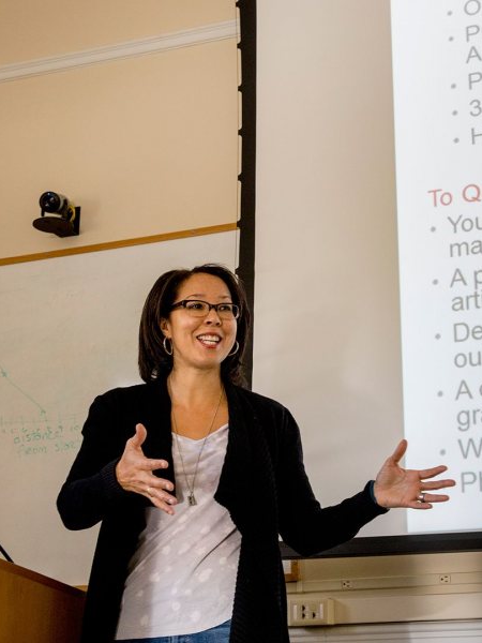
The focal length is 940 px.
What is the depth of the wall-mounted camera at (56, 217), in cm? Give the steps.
Endpoints: (33, 219), (79, 232)
True size ≈ 16.0 cm
Size in pixels = √((79 - 33)² + (232 - 219)²) = 48 px
Distance = focal length · true size / size in pixels = 940 · 16.0 / 48 = 313.3 cm
